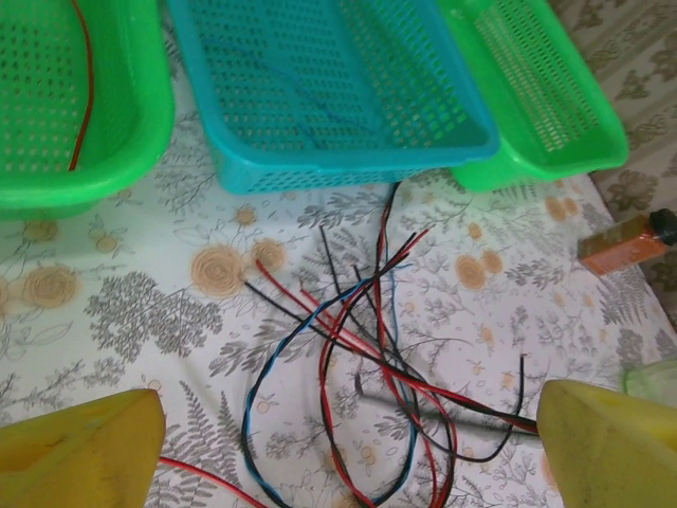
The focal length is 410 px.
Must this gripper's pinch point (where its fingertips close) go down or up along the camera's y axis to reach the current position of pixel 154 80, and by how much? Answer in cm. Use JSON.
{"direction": "up", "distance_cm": 13.5}

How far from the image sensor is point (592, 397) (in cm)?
8.0

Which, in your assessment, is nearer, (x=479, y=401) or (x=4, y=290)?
(x=4, y=290)

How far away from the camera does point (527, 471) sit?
37.0 centimetres

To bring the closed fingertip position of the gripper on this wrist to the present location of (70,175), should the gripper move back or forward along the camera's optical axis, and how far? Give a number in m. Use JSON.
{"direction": "forward", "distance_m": 0.101}

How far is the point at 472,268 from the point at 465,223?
0.055m

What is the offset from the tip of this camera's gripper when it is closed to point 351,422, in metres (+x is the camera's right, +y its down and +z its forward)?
(0.006, 0.094, 0.219)

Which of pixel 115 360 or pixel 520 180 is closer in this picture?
pixel 115 360

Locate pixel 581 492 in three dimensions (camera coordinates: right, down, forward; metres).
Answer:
(0.046, 0.046, 0.079)

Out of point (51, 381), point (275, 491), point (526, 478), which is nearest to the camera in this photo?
point (51, 381)

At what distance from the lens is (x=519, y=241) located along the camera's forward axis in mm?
497

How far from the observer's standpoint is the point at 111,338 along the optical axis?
0.262 m

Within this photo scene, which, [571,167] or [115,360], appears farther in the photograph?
[571,167]

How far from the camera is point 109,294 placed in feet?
0.890

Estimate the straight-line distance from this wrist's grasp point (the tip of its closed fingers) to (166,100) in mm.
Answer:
212

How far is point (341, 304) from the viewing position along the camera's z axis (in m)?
0.349

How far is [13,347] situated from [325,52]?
0.398m

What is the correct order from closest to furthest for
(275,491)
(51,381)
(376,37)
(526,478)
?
(51,381)
(275,491)
(526,478)
(376,37)

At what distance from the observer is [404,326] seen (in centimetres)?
37.0

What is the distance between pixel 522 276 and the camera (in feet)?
1.555

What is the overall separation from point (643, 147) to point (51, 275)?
76.8cm

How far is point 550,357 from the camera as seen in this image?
444 millimetres

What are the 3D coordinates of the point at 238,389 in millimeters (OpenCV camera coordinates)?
(-72, 94, 285)

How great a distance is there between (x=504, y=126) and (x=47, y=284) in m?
0.555

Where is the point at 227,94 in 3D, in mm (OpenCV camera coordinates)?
(-104, -146, 375)

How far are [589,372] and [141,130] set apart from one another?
50.1cm

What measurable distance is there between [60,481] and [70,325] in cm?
22.9
